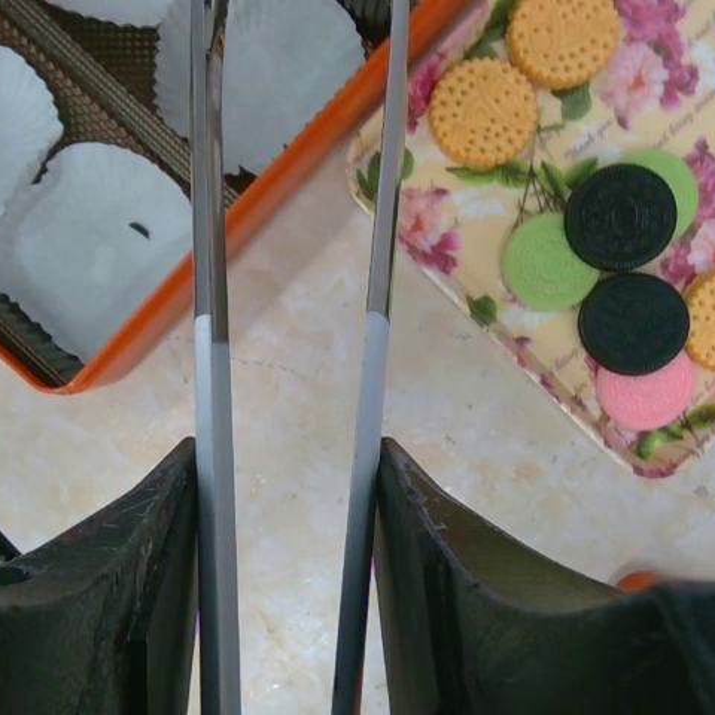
**Question:** is the black cookie near (x=623, y=209) narrow enough for a gripper opening of 7cm?
**Answer:** yep

**Question:** Compared to the pink cookie near (x=645, y=401), is the black cookie near (x=623, y=209) down or up on screen?
**Answer:** up

**Question:** Horizontal centring check: should the black cookie near (x=623, y=209) move left or right, with the camera held still?
**Answer:** left

**Question:** The camera is staying still. Which way should the pink cookie near (x=645, y=401) move so it's centred from side to side in the photo?
**Answer:** left

